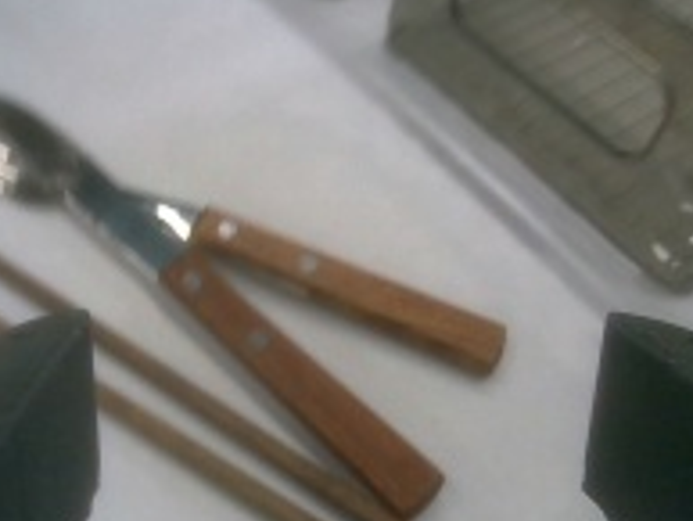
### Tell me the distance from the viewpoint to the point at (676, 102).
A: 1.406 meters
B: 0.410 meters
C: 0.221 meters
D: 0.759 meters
C: 0.221 meters

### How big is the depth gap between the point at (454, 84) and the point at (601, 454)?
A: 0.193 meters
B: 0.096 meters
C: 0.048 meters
A: 0.193 meters

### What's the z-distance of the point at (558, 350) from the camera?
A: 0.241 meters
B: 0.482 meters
A: 0.241 meters

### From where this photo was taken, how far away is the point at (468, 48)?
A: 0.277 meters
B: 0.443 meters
A: 0.277 meters

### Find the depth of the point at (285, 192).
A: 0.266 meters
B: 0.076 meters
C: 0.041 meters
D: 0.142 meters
A: 0.266 meters

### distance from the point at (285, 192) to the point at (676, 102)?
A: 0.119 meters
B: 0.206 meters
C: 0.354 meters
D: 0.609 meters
A: 0.119 meters

